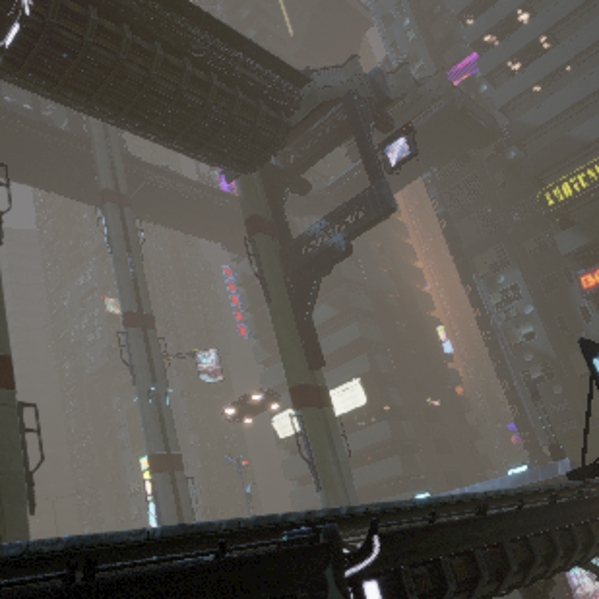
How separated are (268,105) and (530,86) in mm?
28295

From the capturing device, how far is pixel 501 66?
5033 centimetres

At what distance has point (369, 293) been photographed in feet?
198

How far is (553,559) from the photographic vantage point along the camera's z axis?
14830 millimetres

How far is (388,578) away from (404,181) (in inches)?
1779

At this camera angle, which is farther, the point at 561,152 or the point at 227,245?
the point at 227,245

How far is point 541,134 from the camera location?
47.5 metres

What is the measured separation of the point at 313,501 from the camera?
181 feet

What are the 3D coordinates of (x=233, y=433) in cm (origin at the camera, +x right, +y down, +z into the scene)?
(-867, 1731, 7776)

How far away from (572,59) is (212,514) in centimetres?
5323

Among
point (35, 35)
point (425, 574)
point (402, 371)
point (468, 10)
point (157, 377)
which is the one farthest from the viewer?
point (402, 371)

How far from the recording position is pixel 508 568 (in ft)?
41.9

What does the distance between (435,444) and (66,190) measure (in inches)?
1496

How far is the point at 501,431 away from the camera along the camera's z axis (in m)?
80.6

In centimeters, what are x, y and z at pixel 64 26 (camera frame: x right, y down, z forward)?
(-721, -818, 1908)

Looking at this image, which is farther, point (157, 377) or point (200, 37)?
point (157, 377)

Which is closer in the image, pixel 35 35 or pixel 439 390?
pixel 35 35

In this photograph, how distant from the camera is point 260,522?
22.1 feet

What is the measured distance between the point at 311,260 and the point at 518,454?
59298mm

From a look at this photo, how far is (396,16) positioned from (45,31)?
45263 millimetres

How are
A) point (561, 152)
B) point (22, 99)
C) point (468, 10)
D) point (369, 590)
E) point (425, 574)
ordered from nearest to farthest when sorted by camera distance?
point (369, 590)
point (425, 574)
point (22, 99)
point (561, 152)
point (468, 10)

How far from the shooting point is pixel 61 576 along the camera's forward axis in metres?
5.44

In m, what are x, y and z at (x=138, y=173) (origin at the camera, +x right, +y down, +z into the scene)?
(-12.29, -9.26, 46.72)
